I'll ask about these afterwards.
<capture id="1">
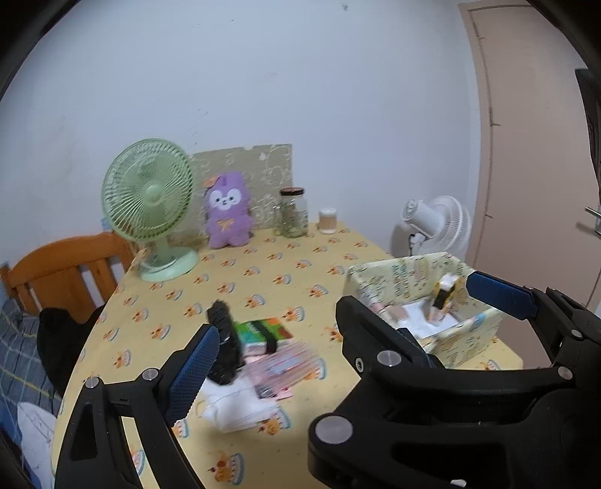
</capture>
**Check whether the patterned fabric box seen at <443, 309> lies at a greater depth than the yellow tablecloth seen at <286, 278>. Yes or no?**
no

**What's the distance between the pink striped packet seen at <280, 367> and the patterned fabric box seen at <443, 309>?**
24.8 centimeters

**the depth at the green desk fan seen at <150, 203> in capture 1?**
37.2 centimeters

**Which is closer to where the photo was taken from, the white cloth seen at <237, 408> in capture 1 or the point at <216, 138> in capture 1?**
the white cloth seen at <237, 408> in capture 1

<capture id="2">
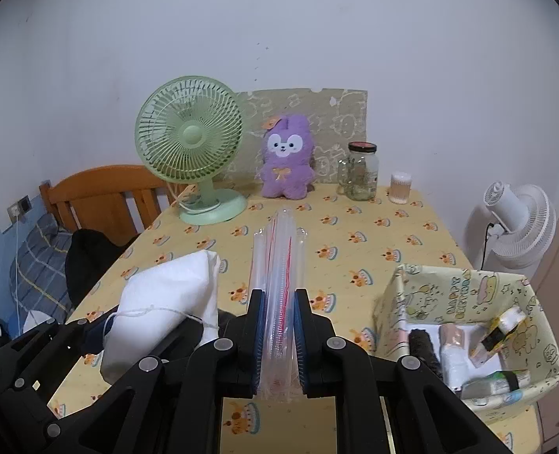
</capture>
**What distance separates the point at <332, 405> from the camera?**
19.3 centimeters

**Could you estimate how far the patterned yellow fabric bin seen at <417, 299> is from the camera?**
23.3 centimeters

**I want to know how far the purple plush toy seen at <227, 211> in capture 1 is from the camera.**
60.6 centimeters

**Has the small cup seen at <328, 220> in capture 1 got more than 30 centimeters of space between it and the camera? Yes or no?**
yes

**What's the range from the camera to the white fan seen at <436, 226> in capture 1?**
75.7 centimeters

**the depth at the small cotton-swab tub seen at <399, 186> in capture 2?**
55.1 centimeters

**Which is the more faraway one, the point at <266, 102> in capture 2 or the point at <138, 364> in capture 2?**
the point at <266, 102> in capture 2

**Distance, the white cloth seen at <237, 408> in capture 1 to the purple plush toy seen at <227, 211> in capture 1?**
52.1 centimeters

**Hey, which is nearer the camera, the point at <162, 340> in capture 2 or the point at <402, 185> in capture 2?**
the point at <162, 340> in capture 2

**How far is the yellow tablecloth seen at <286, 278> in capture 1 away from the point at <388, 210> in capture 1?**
62.1 centimeters

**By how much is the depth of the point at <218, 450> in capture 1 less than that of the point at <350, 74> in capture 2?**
36.6 centimeters

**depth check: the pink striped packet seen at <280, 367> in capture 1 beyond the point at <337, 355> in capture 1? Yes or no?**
no

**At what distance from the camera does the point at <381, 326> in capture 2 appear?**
22.8 centimeters

